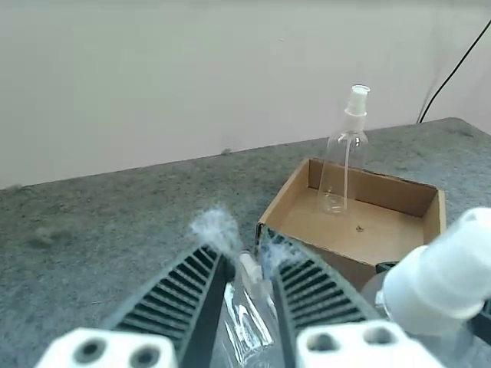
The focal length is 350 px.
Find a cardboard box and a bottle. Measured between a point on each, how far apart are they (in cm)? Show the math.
Cardboard box: at (396, 215), depth ≈ 40.0 cm
Bottle: at (347, 149), depth ≈ 36.5 cm
Offset in the image plane ≈ 9.8 cm
Depth offset = 40.0 − 36.5 = 3.5 cm
Straight-line distance = √(offset in the image plane² + depth offset²) = √(9.8² + 3.5²) = 10.4 cm
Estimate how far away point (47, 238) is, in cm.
34.6
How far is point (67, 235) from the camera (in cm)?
35.0
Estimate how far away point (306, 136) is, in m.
0.555
